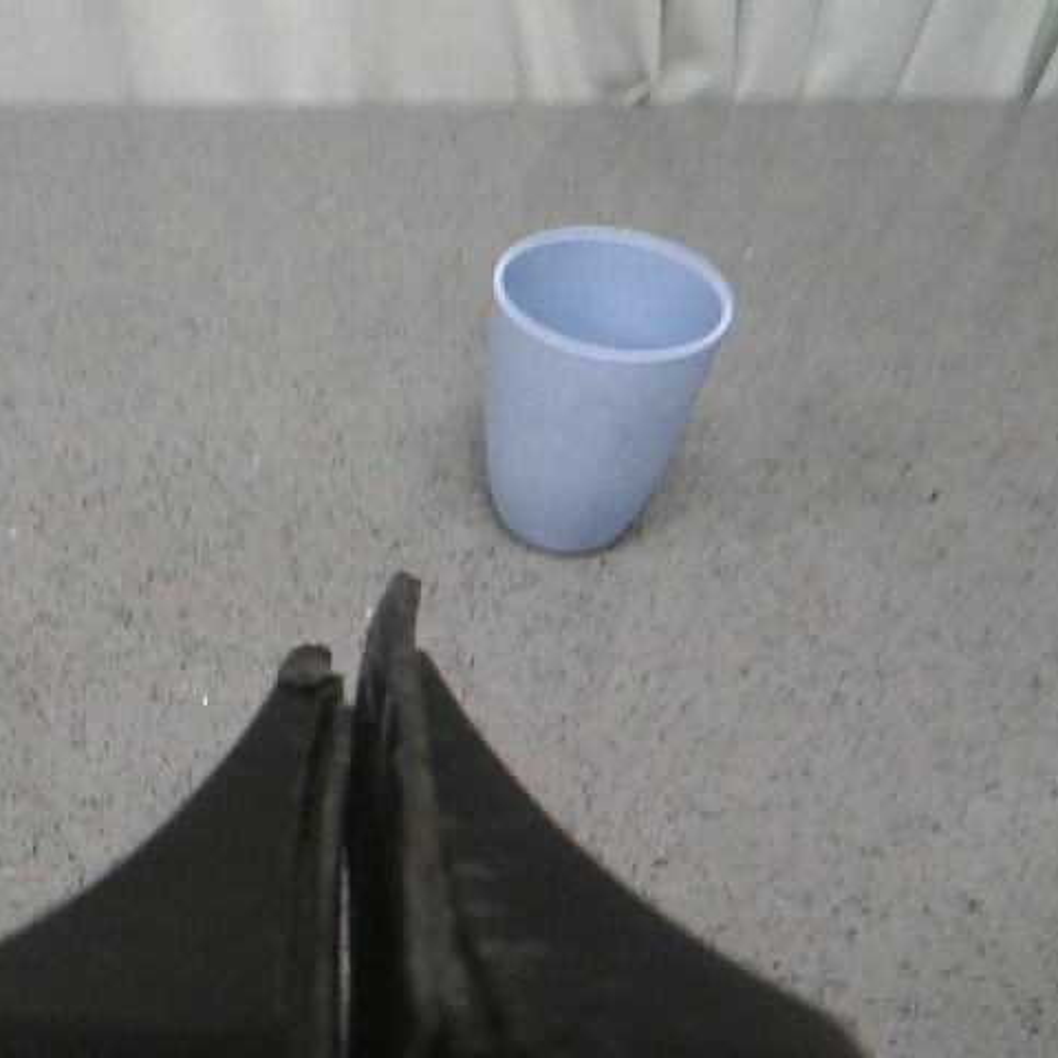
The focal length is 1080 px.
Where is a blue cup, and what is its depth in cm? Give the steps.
Pixel: (611, 325)
Edges: (594, 550), (618, 229)
Span in the image = sqrt((618 - 594)^2 + (550 - 229)^2) = 322 px
Real span: about 11.8 cm
Depth = focal length * real span / span in the image = 1080 * 11.8 / 322 = 39.6 cm
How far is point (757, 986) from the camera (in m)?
0.062
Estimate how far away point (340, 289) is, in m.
0.545
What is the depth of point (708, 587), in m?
0.405
